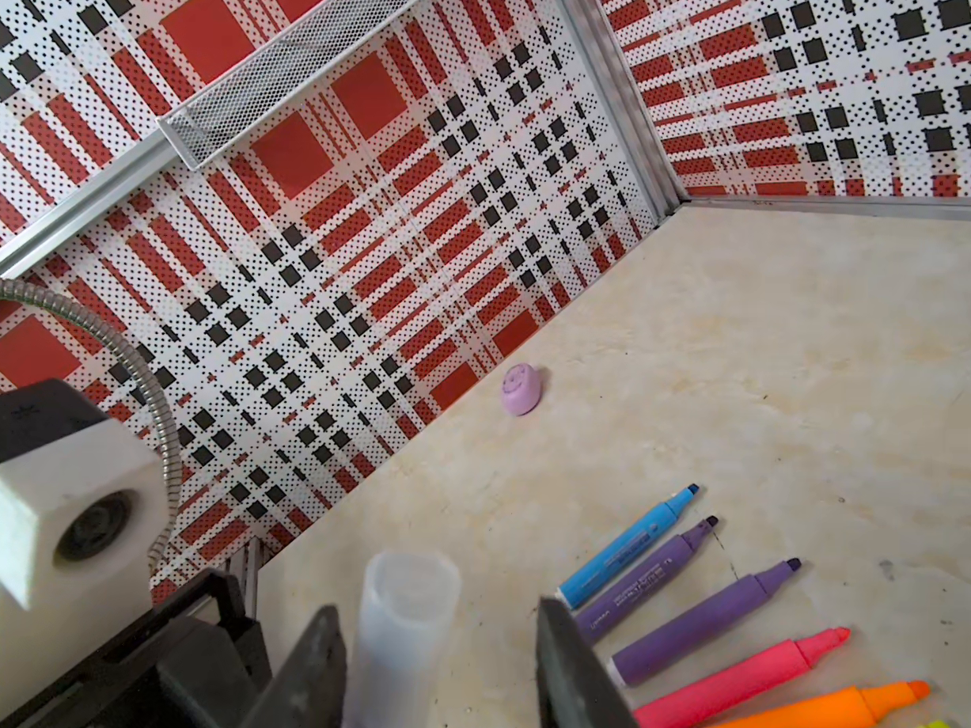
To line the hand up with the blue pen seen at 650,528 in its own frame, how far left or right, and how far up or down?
14.3 cm right, then 18.8 cm down

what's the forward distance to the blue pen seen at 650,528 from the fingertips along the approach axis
~21.5 cm

